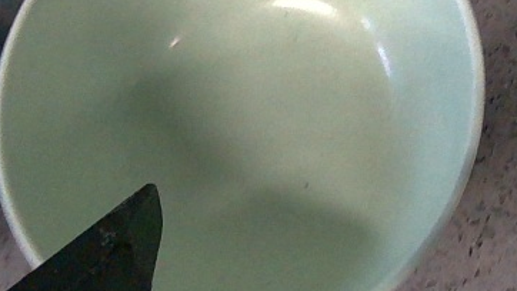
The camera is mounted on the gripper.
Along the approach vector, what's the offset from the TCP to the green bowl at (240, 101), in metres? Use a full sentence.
In the pointing direction, the distance still to close between the jaws and the green bowl at (240, 101) is 0.092m.
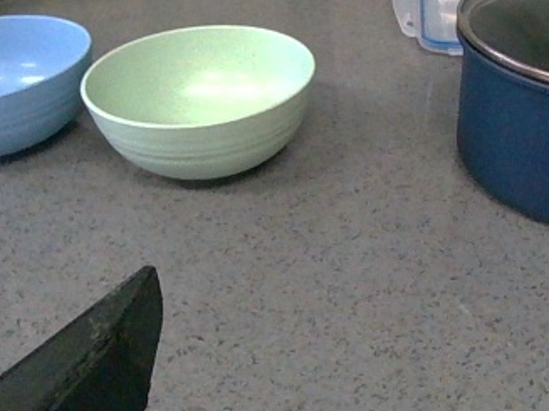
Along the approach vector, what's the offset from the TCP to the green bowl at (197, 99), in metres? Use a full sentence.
In the pointing direction, the distance still to close between the jaws and the green bowl at (197, 99) is 0.319m.
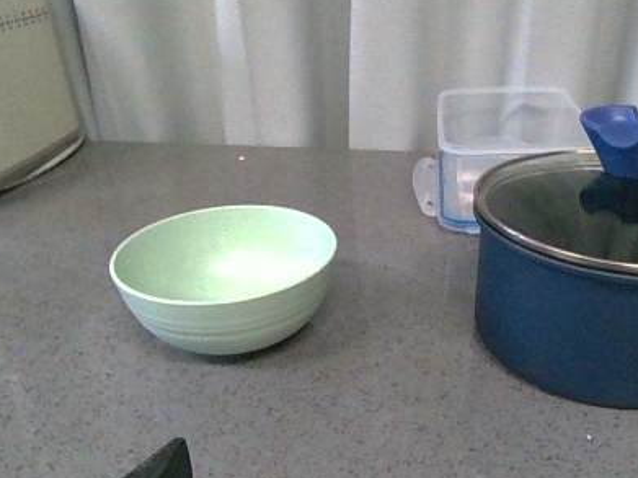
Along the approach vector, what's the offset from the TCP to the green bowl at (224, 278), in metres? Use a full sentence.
In the pointing direction, the distance still to close between the jaws and the green bowl at (224, 278) is 0.318m.
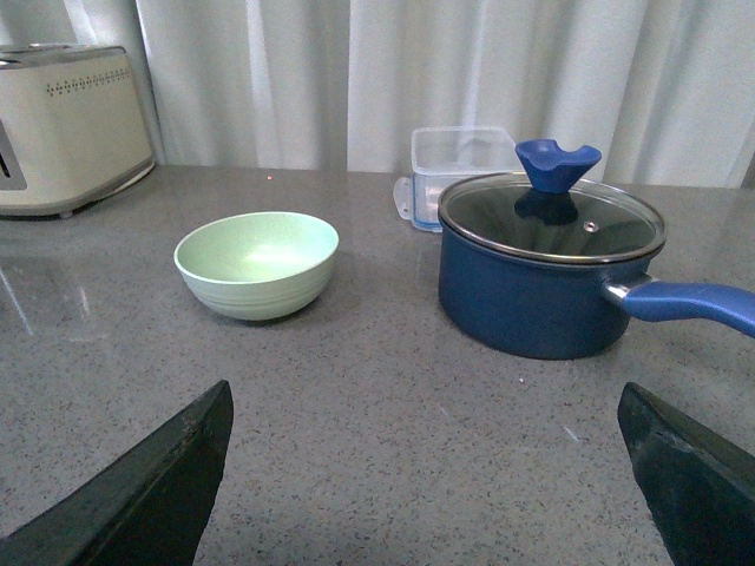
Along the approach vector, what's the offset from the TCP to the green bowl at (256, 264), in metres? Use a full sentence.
In the pointing direction, the distance still to close between the jaws and the green bowl at (256, 264) is 0.318m.
